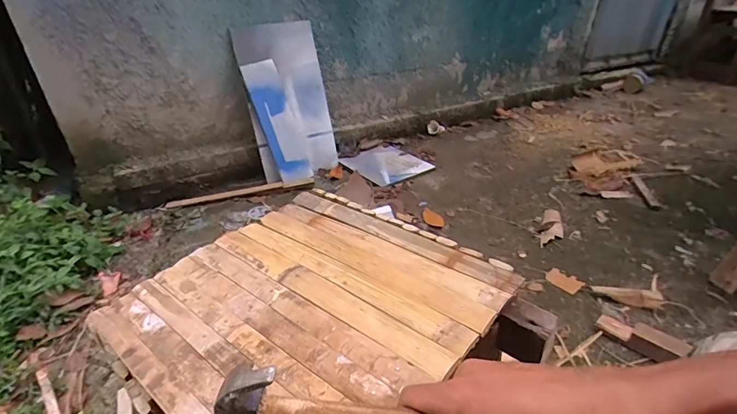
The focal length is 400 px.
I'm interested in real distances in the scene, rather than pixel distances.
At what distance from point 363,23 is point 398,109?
47.5 centimetres

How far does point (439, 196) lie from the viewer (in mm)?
1653

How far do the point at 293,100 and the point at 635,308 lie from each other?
1.41m

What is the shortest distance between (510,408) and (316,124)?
5.350ft

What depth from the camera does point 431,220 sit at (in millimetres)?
1477

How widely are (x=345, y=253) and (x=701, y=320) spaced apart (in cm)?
111.0

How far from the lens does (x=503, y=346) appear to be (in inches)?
19.22

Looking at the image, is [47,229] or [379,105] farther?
[379,105]

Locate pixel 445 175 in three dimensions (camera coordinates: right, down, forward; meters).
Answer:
(0.338, -0.138, 1.779)

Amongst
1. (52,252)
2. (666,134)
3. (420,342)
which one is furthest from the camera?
(666,134)

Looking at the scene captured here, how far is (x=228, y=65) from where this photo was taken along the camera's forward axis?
1635 millimetres

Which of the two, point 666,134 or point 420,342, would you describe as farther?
point 666,134

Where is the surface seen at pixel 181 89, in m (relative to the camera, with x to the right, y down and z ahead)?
(-0.731, -0.460, 1.580)

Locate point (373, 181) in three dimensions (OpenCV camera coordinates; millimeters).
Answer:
(22, -109, 1699)

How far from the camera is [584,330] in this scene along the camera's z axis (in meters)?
1.06

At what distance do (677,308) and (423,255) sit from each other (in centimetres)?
101.7

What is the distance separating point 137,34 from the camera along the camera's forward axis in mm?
1432

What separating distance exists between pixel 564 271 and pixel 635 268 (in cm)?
23.6

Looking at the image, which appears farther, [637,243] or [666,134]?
[666,134]

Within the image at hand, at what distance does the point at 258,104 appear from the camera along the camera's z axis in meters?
1.63

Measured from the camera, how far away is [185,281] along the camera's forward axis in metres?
0.53

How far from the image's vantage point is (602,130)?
229.5cm

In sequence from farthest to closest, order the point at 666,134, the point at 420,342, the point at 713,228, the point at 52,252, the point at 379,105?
the point at 666,134
the point at 379,105
the point at 713,228
the point at 52,252
the point at 420,342
